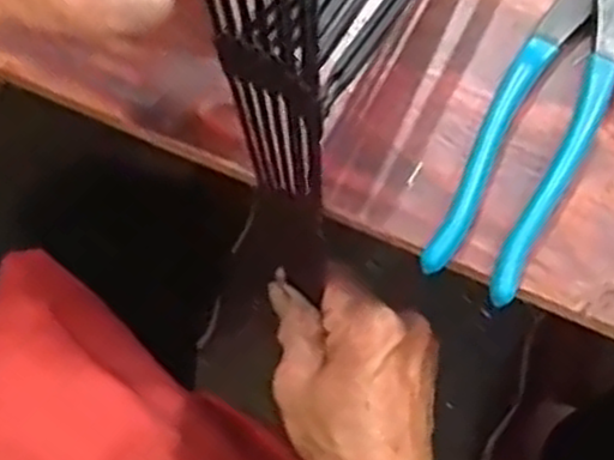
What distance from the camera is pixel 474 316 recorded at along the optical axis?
1091 millimetres

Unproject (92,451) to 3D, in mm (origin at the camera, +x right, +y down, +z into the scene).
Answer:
(-121, 128, 515)

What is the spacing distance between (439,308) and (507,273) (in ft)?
2.588

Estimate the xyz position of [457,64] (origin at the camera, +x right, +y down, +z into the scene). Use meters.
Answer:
(0.061, -0.066, 0.351)

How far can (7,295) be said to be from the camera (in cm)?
56.6

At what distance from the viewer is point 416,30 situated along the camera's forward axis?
1.170ft

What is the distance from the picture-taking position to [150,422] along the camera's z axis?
0.546 meters

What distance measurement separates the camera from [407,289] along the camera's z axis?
1088mm

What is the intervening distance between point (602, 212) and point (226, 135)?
0.493 ft

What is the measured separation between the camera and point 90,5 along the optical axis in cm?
26.2

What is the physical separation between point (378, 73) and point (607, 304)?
0.423 ft

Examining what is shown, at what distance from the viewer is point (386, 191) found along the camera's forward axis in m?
0.340

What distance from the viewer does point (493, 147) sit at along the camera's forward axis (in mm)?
327

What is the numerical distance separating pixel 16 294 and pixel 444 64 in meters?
0.332

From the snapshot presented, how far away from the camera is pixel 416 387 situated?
1.236 ft

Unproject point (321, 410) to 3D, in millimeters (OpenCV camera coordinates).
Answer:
(7, 77, 369)

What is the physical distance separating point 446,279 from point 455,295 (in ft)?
0.077

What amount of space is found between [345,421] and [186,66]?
0.157 metres
